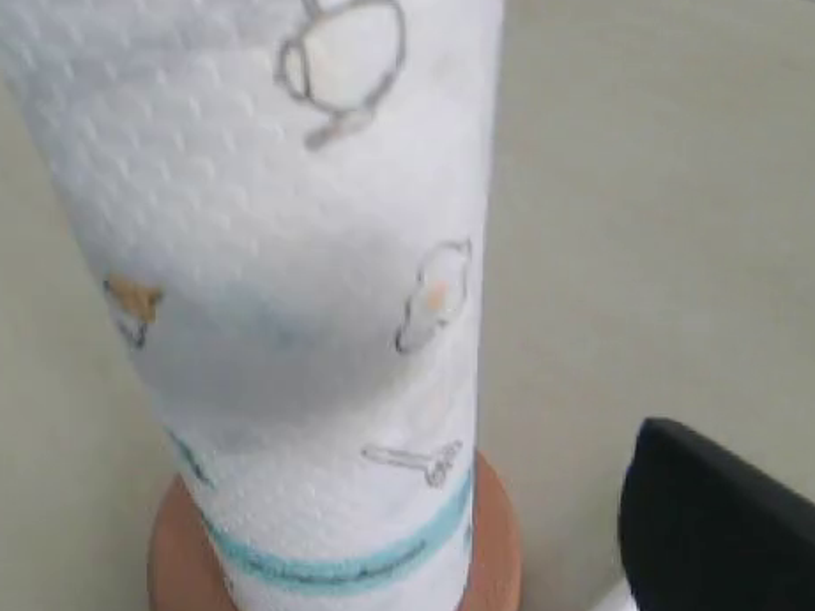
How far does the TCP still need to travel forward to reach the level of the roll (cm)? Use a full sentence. The along-axis distance from the fingertips to the roll works out to 0.6 centimeters.
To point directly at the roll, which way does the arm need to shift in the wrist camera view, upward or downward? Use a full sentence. To line up on the roll, the camera view shows the gripper should go up.
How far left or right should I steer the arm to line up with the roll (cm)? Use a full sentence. The lateral move that lines the hand up with the roll is 0.4 centimeters to the left.
